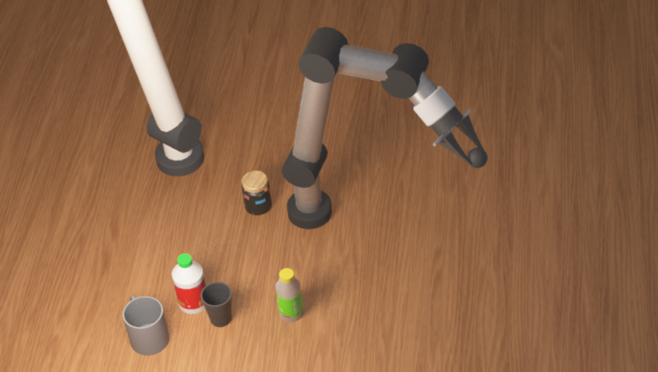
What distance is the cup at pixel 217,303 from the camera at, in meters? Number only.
2.85

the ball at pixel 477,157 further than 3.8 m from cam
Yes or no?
No

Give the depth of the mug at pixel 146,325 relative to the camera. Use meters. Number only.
2.85

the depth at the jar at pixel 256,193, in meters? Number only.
2.99

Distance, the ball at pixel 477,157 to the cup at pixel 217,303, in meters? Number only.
0.65

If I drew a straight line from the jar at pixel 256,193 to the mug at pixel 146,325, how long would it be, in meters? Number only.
0.40

